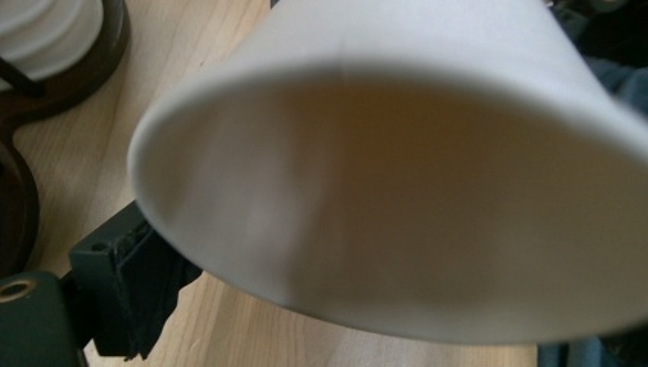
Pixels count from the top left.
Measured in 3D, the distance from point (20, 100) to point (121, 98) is 3.7 cm.
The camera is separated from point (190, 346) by 14.6 cm.
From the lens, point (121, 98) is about 16.3 cm away.
